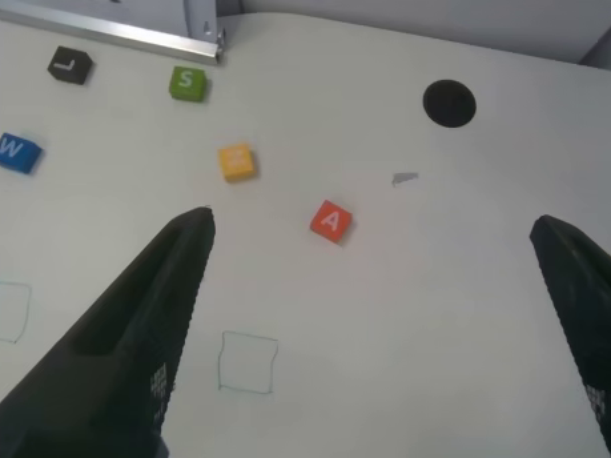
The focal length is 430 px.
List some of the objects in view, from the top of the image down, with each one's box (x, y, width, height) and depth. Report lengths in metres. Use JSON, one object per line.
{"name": "black letter cube", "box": [48, 47, 45, 38], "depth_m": 0.424}
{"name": "green letter cube", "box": [169, 67, 37, 34], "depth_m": 0.430}
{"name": "yellow cube", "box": [218, 144, 38, 37], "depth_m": 0.414}
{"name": "red letter cube", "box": [310, 201, 43, 43], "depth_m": 0.407}

